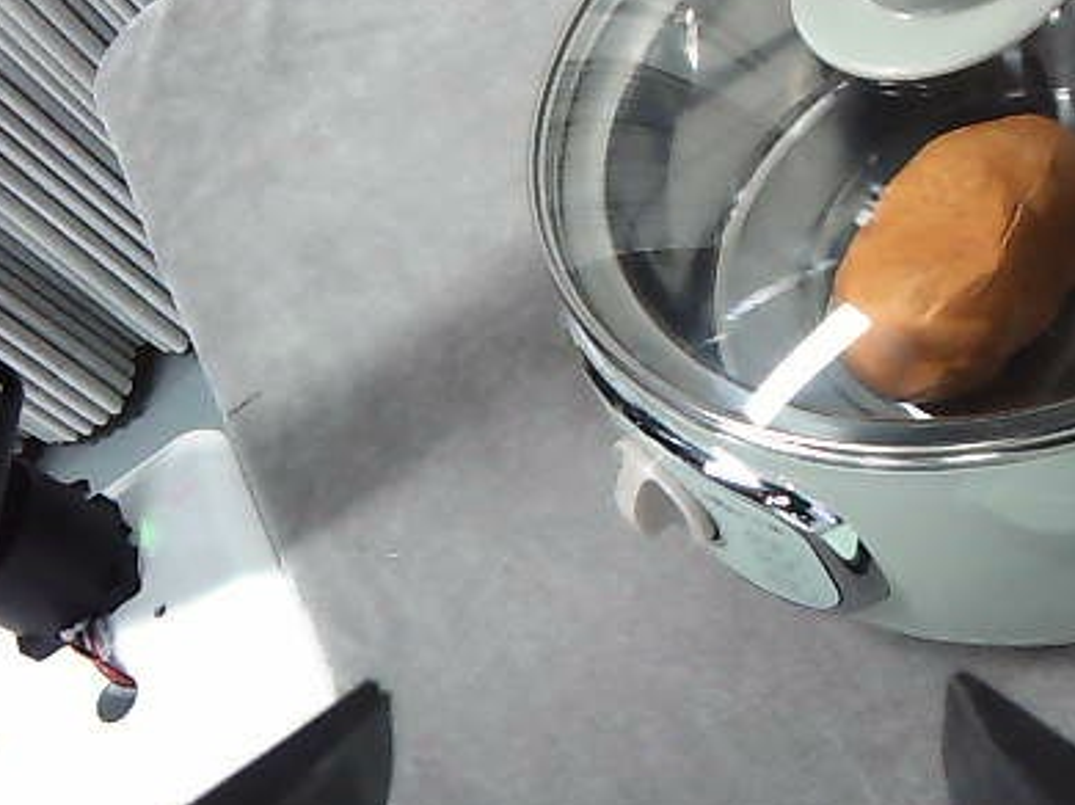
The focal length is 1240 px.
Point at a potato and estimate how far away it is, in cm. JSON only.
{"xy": [974, 252], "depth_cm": 33.3}
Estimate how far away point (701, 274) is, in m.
0.412
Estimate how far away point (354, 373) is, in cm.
53.9
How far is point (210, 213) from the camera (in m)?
0.630
